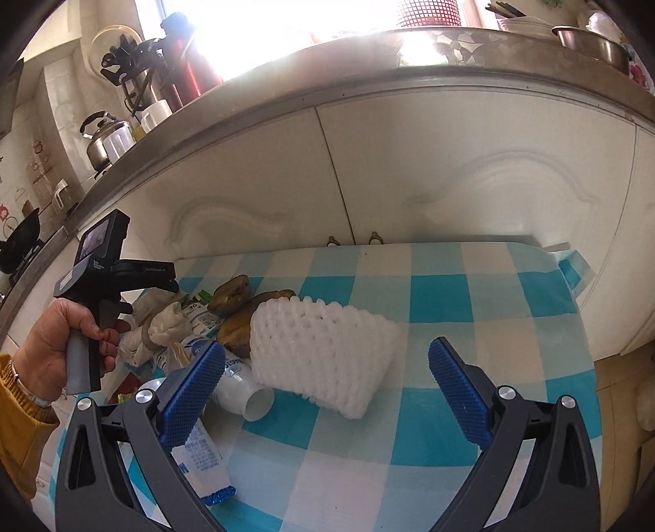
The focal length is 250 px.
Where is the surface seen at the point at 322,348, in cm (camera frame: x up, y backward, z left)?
(-4.6, -14.6, 0.4)

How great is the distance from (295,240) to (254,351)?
0.191 m

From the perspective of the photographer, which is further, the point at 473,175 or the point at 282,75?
the point at 473,175

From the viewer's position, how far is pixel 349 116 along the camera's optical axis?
200mm

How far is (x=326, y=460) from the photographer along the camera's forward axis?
131 millimetres

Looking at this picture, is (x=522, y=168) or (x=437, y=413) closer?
(x=437, y=413)

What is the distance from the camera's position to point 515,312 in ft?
0.553

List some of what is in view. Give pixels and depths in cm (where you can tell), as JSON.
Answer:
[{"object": "small white bottle", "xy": [245, 393], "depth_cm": 14.7}, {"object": "printed white-and-blue wrapper", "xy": [201, 454]}, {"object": "white foam fruit net", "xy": [323, 351]}]

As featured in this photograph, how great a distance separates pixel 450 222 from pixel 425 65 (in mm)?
169

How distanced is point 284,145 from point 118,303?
0.258m

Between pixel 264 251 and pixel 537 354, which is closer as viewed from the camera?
pixel 537 354

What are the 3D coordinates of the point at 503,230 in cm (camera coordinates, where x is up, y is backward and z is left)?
(4.8, -23.8, -20.2)

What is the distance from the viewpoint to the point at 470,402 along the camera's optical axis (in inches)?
2.71

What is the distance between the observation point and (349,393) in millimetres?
138

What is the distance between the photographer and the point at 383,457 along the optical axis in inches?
4.87

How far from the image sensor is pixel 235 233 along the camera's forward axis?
336 millimetres

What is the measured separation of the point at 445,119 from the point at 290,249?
0.236m

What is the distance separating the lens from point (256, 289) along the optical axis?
28.0cm
